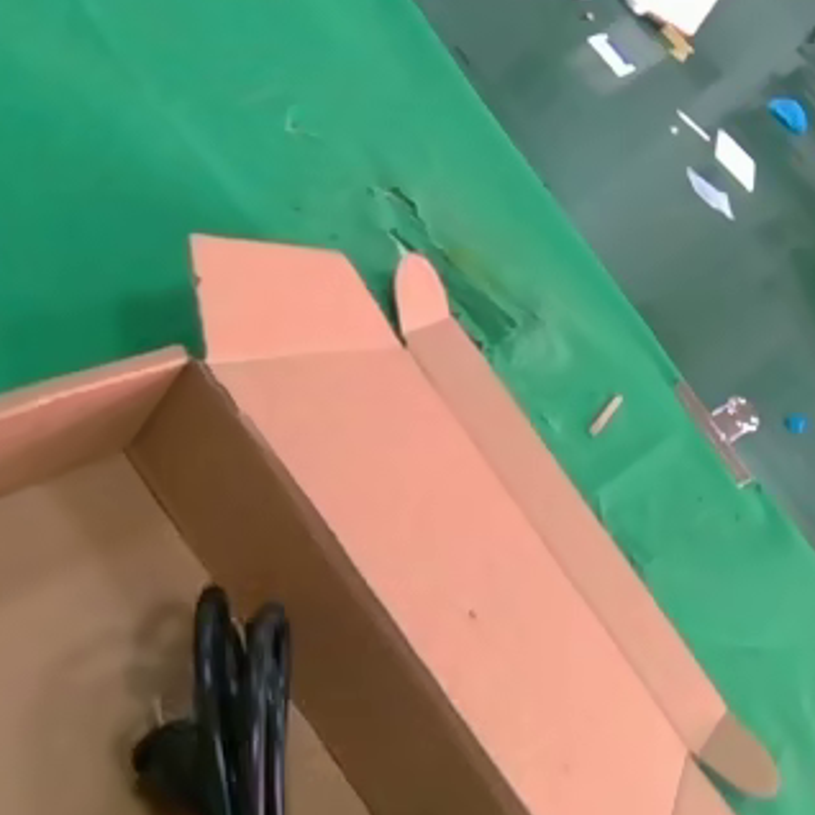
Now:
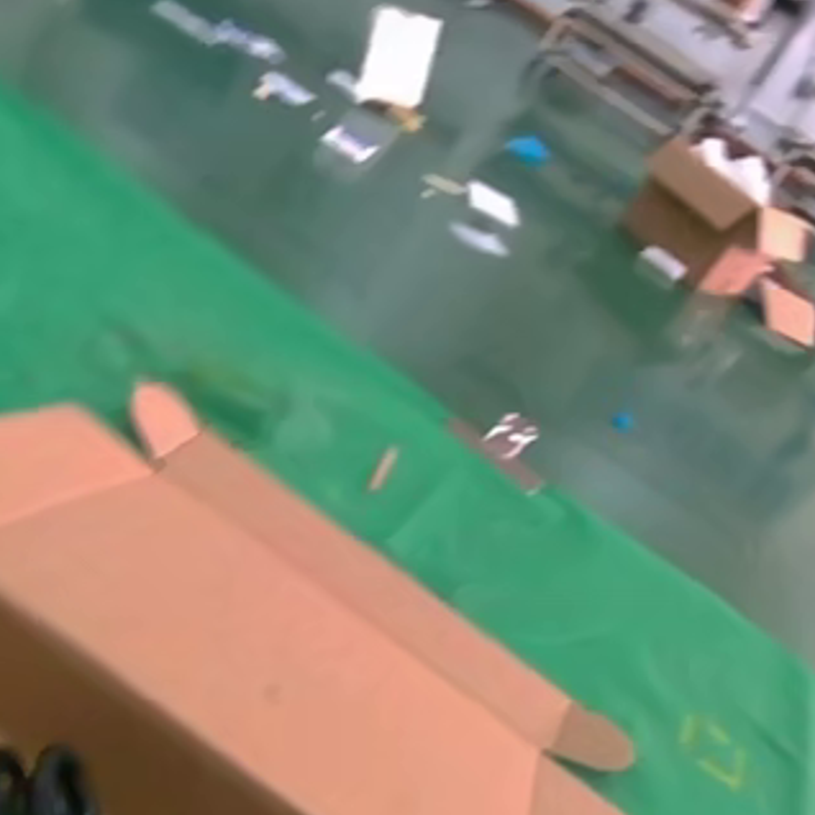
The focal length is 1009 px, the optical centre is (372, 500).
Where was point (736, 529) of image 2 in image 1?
out of view
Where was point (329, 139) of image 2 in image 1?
[594, 43]
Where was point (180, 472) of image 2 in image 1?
[422, 355]
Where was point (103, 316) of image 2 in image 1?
[382, 169]
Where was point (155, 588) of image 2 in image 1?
[386, 470]
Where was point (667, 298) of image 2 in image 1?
out of view
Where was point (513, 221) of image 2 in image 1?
[748, 185]
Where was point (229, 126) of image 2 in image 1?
out of view
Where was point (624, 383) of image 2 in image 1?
[804, 385]
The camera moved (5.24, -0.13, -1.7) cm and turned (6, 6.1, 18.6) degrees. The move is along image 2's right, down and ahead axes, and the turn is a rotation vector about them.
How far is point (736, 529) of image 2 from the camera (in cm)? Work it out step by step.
Match in image 1: out of view, so can't triangulate
Depth by eye ≈ 285.2 cm
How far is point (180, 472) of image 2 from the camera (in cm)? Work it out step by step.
Match in image 1: (422, 355)
Lens distortion: small
Without the rotation = (422, 355) rotated by (-6, -6.1, -18.6) degrees = (285, 469)
Parallax in x = 285 - 180 = 105 px
Pixels from centre = 285 - 372 = -87 px
Depth = (focal length × move right - pixels from centre × move ahead) / parallax = (1009 × 5.24 - (-87) × (-1.7)) / 105 = (5287.16 - 147.9) / 105 = 5139.26 / 105 = 48.9 cm
